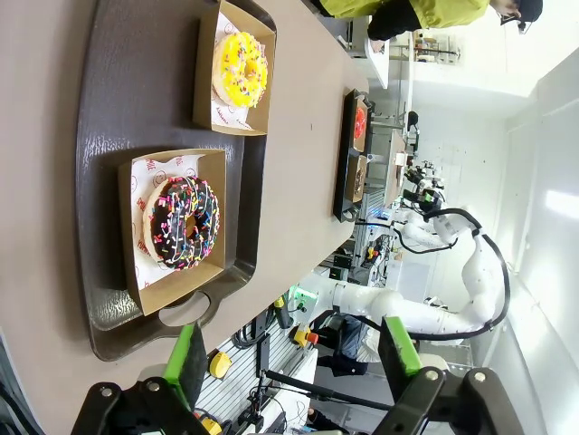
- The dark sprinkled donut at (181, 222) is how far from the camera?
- Around 29.5 cm.
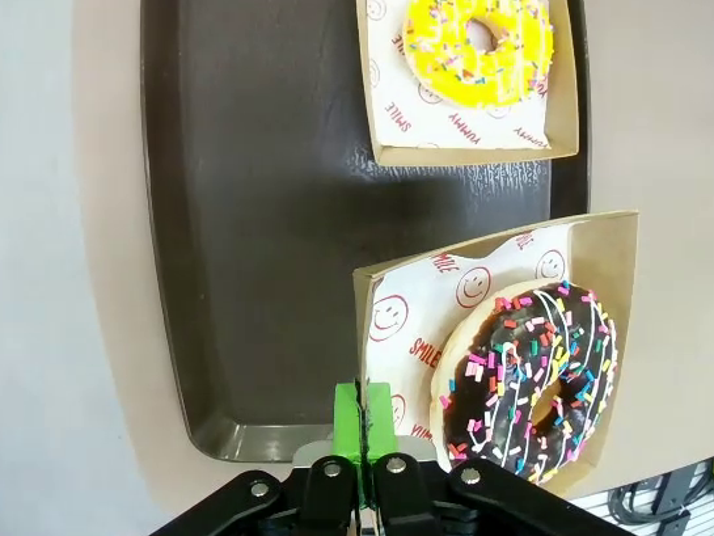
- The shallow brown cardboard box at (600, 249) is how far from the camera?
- Around 18.5 cm.
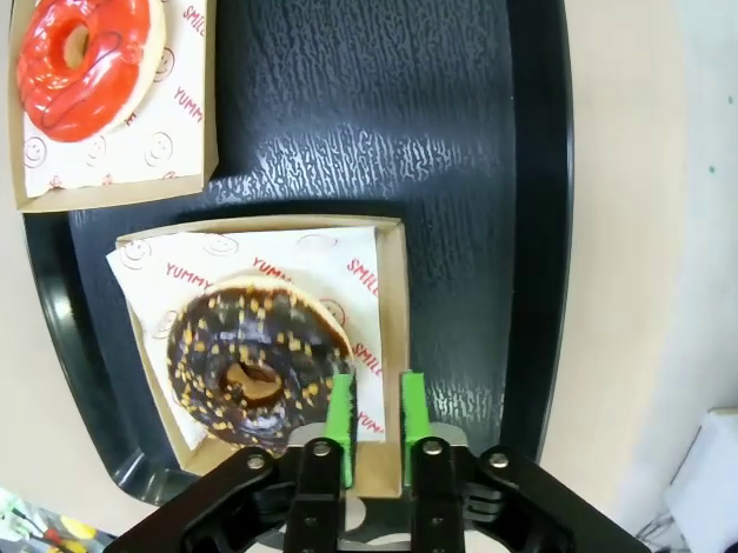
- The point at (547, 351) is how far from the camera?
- Around 19.2 cm.
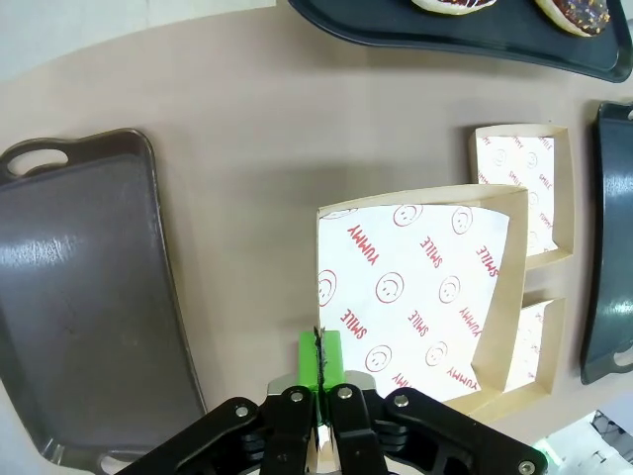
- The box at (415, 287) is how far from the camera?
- Around 17.6 cm.
